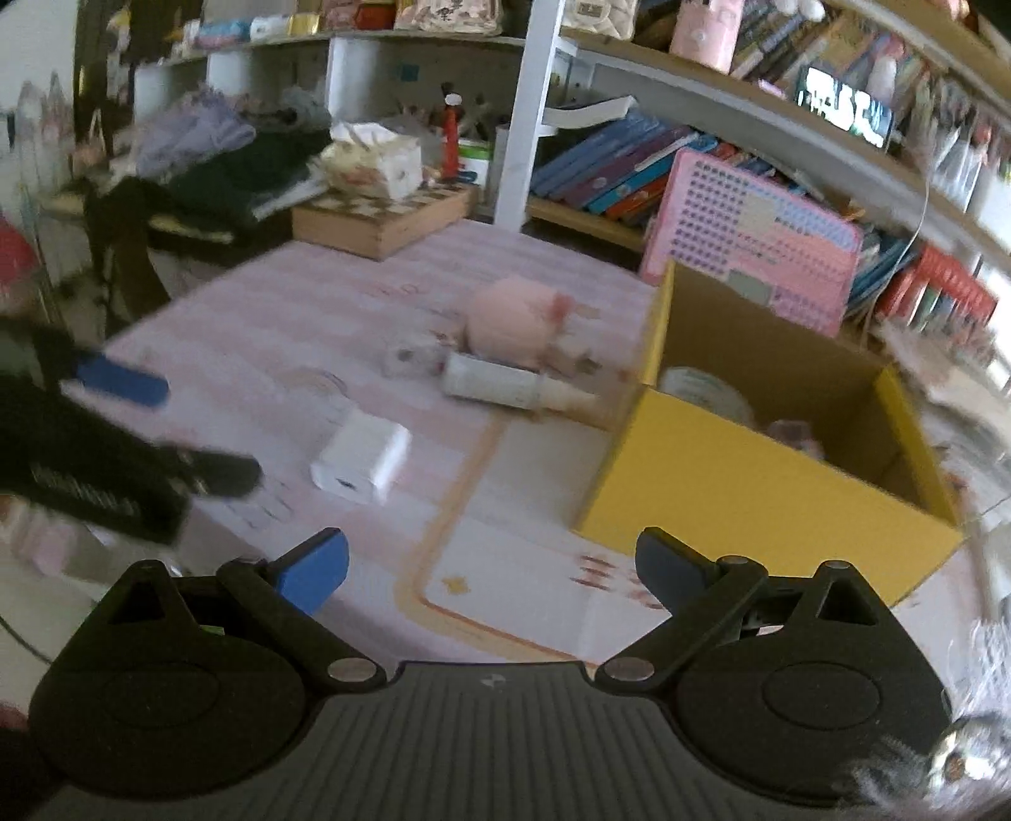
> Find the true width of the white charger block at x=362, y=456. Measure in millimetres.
Around 47 millimetres, I'd say.
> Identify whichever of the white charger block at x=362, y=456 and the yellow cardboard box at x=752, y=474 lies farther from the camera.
My answer is the white charger block.
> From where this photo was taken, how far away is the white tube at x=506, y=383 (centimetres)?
The camera is 34.9 centimetres from the white tube at x=506, y=383.
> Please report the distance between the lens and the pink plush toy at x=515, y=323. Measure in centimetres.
35.9 centimetres from the camera.
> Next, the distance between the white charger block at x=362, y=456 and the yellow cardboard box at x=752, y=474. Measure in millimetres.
Straight line: 217 millimetres.
